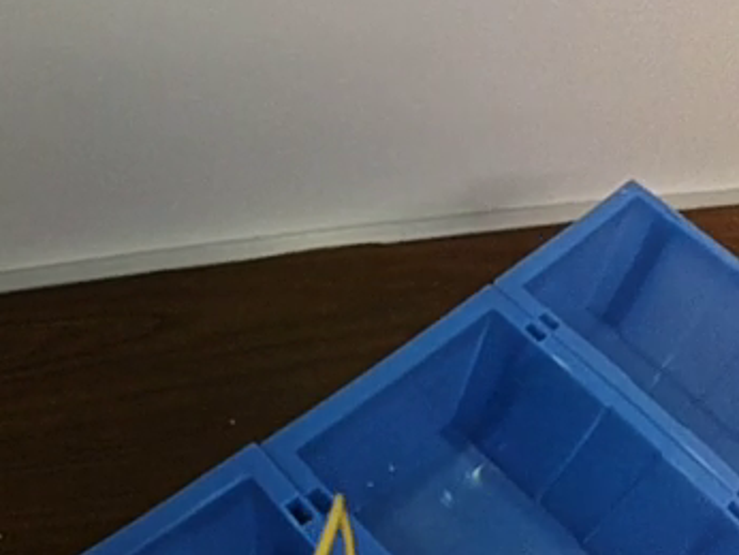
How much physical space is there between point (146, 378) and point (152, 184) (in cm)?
13.9

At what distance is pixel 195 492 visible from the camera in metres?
0.273

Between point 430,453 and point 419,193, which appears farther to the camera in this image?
point 419,193

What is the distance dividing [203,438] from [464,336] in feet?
0.565

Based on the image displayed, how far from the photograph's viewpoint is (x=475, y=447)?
43.3 centimetres

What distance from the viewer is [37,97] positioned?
40.8cm

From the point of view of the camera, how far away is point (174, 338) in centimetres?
46.4

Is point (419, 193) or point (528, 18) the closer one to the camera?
point (528, 18)

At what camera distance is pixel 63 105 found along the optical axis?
0.419 m

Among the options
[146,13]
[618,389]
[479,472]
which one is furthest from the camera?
[479,472]

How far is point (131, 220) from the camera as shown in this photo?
0.506m

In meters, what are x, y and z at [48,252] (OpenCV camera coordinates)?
(-0.240, -0.019, 0.502)

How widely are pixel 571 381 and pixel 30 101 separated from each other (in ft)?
1.173

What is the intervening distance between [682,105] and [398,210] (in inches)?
10.51

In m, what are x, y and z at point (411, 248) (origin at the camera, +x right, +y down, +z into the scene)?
(0.032, -0.022, 0.547)

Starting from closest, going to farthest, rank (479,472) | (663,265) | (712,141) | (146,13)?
1. (146,13)
2. (479,472)
3. (663,265)
4. (712,141)

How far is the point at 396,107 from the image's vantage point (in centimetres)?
50.0

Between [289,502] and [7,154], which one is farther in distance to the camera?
[7,154]

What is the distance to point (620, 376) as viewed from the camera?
0.344m

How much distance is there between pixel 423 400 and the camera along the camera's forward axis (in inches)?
14.94

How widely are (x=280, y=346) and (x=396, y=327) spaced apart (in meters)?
0.081

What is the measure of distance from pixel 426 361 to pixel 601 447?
0.103m

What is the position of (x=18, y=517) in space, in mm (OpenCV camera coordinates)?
(-200, 139, 364)
